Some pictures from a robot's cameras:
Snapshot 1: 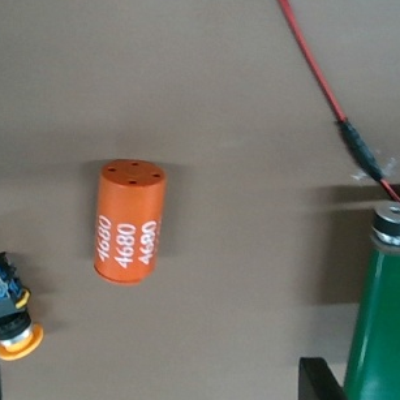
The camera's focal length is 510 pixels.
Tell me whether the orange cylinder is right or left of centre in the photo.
Left

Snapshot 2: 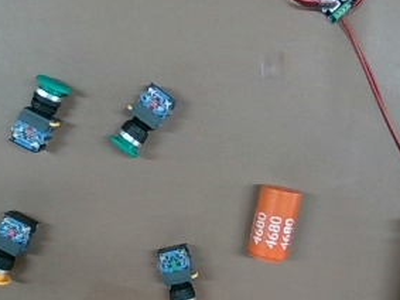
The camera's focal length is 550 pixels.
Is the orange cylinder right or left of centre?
Right

